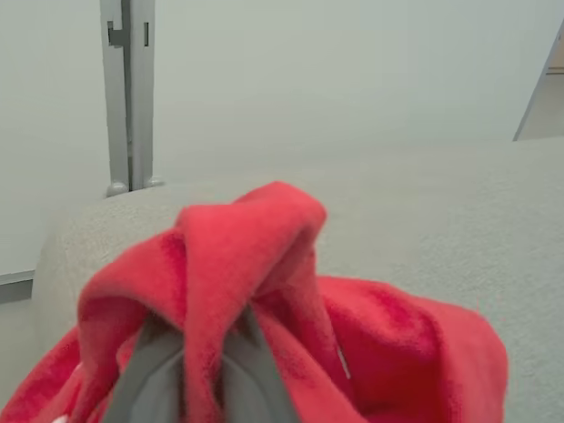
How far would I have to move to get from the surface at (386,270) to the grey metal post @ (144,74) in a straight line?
20.3 inches
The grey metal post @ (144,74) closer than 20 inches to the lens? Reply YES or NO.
NO
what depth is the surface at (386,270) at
15.7 inches
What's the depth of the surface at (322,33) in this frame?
32.8 inches
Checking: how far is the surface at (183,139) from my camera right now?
31.3 inches
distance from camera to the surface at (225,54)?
29.9 inches
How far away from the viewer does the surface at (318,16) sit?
32.0 inches
